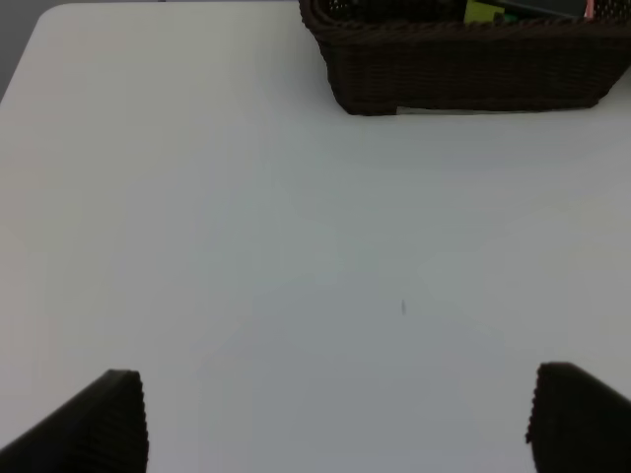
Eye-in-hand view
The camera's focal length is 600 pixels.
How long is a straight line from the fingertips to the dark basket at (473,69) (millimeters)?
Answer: Looks like 432 mm.
